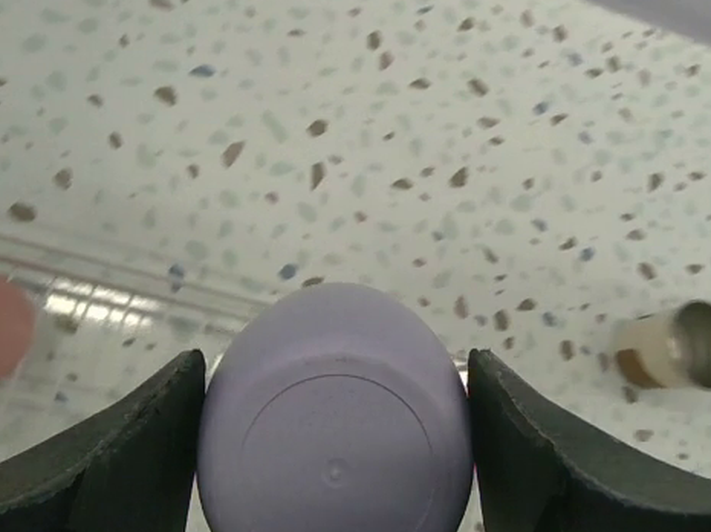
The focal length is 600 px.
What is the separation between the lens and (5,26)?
48.5cm

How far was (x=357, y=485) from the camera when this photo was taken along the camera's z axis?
0.11 meters

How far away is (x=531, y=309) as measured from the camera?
1.794 feet

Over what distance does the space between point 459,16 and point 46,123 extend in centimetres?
39.9

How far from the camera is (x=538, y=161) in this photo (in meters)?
0.59

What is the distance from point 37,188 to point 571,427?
18.50 inches

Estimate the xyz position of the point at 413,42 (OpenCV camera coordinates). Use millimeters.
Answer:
(57, -220, 582)

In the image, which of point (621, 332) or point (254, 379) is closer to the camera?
point (254, 379)

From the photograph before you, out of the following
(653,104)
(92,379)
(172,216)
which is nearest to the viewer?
(92,379)

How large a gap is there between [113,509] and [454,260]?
1.544 feet

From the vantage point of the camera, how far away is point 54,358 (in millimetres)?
439

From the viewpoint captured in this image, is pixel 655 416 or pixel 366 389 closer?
pixel 366 389

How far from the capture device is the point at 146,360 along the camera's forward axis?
0.45 metres

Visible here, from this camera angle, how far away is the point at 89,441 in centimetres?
9.3

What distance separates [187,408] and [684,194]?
0.65 metres

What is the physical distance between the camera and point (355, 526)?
11.4 centimetres

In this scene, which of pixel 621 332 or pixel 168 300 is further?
pixel 621 332

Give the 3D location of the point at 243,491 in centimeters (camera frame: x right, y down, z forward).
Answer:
(-2.1, 4.3, 11.5)

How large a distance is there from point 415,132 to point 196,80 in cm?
20.0

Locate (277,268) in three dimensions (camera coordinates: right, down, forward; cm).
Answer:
(-6.4, 0.2, 49.6)

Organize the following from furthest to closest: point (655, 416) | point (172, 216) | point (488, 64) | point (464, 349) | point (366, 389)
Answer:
point (488, 64) > point (655, 416) > point (464, 349) > point (172, 216) > point (366, 389)

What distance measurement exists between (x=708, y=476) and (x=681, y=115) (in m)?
0.38

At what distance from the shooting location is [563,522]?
0.08 metres
